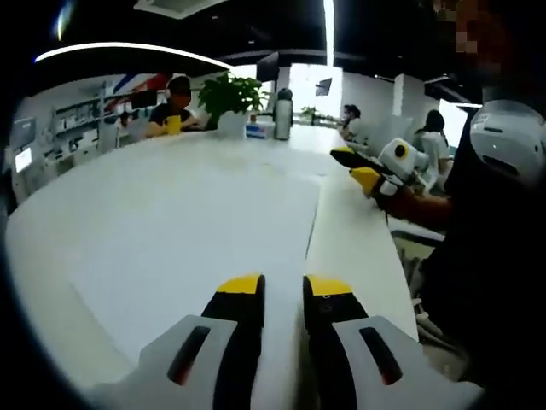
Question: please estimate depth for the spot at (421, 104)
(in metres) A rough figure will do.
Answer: It's about 3.26 m away.

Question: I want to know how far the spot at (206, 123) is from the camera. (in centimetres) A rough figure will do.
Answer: Estimated at 105 cm.

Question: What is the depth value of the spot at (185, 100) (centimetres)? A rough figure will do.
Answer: The spot at (185, 100) sits about 94 cm away.

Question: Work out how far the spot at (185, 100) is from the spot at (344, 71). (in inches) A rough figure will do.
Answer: Around 207 in, point to point.

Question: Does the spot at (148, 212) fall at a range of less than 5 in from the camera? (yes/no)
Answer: no

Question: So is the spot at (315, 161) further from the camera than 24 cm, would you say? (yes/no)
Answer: yes

